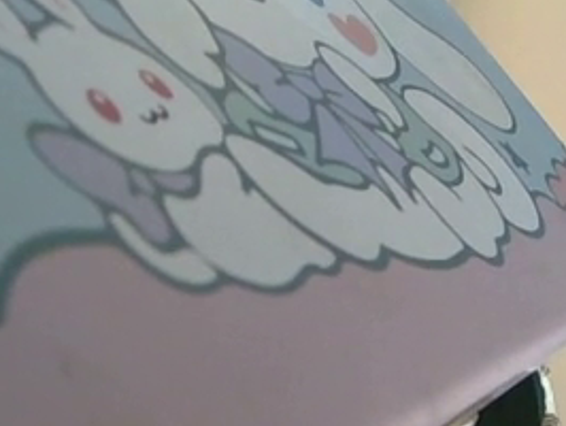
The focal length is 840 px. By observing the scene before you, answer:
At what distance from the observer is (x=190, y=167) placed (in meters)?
0.074

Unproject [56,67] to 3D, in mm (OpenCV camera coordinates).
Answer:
(-19, -12, 71)

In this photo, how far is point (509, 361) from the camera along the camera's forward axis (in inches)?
3.69

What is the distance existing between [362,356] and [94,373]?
0.029 m

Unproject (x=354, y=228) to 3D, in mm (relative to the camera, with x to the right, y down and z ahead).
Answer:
(7, 2, 87)

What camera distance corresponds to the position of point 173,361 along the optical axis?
58 mm

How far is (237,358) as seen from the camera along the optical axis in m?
0.062

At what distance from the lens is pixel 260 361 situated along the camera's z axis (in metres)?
0.064

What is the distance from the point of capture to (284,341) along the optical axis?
0.222ft

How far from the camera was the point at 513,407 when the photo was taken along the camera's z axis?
0.203 meters

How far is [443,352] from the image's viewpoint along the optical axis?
84mm

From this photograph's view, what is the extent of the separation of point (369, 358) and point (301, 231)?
1.4cm

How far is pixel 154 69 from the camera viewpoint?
0.265ft

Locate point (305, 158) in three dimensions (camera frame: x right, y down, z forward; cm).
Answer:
(0.2, -0.5, 9.0)
